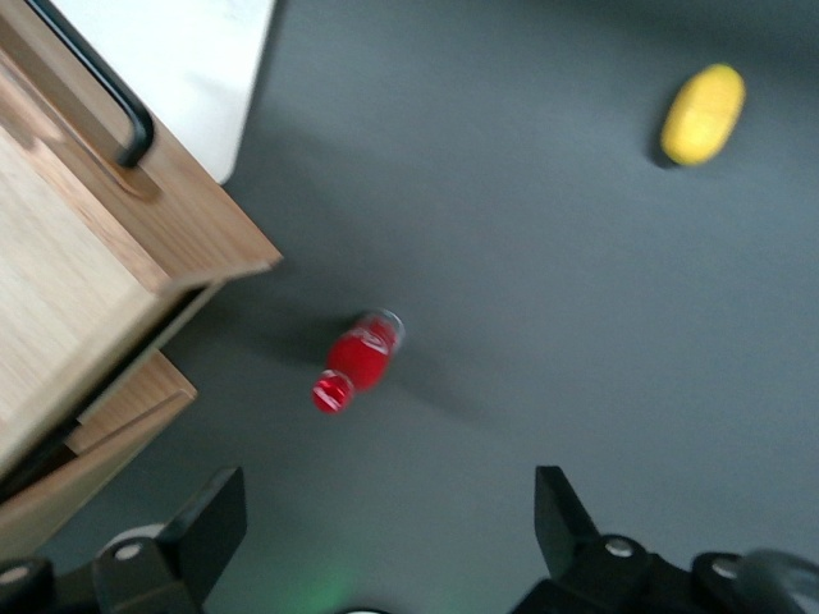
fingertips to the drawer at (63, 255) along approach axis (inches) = 4.2
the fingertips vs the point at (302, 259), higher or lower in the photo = lower
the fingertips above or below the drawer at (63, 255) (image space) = below
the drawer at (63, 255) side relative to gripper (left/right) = left
